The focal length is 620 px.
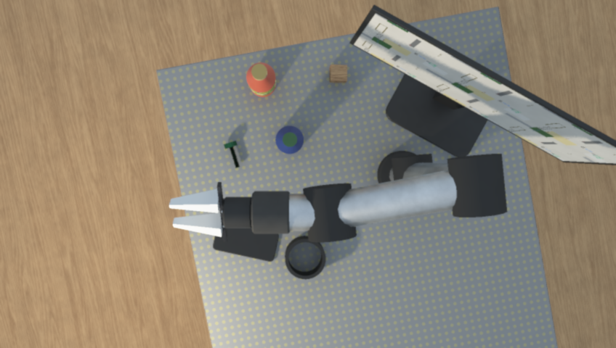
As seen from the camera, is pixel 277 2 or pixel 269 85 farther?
pixel 277 2

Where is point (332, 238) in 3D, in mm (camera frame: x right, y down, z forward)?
(41, 108, 1050)

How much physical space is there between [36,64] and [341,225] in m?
1.615

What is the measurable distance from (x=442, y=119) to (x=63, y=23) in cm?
146.6

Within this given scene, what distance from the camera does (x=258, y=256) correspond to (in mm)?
1432

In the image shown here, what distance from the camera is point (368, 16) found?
3.317 feet

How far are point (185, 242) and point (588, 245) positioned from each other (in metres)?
1.490

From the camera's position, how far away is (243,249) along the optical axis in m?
1.430

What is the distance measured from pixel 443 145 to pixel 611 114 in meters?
1.197

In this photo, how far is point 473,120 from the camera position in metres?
1.438

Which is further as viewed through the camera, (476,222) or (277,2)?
(277,2)

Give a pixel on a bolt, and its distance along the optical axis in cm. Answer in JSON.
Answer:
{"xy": [232, 151], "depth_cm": 140.9}

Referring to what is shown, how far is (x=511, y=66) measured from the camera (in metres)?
2.284

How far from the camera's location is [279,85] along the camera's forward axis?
1426 millimetres

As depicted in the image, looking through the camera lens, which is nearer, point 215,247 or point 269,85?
point 269,85

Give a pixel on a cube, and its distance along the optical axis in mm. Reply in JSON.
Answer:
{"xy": [338, 73], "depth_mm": 1393}

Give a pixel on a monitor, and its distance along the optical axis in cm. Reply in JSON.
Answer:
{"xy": [471, 93], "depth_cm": 115.0}

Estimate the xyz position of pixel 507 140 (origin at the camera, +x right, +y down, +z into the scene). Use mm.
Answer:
(464, -79, 1453)

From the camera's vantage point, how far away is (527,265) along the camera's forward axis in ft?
4.817

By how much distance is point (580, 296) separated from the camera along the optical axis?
7.651ft
